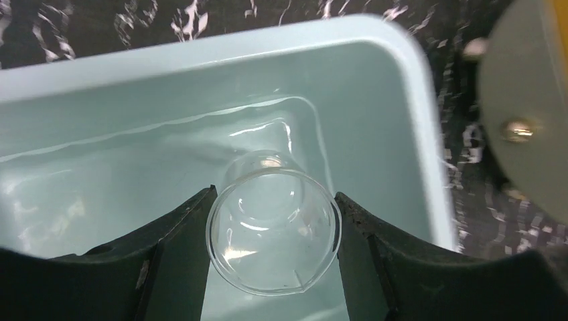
What's the depth to the surface at (145, 94)?
Answer: Its depth is about 15.3 centimetres.
Work out how far the surface at (157, 301) is from the camera's viewpoint.
Answer: It's about 7.6 centimetres away.
what is distance of the surface at (140, 49) to the camera
Answer: Roughly 12.3 centimetres from the viewpoint.
Would the surface at (114, 143) be more than 10 centimetres from the camera in this shot? (Y/N)
Answer: Y.
How do the surface at (222, 14) and the surface at (317, 246) compare, which is closer to the camera?
Answer: Should be the surface at (317, 246).
Tell me how far into the scene the surface at (197, 131) sits, measured from the camera.
Answer: The surface at (197, 131) sits about 26.1 centimetres away.
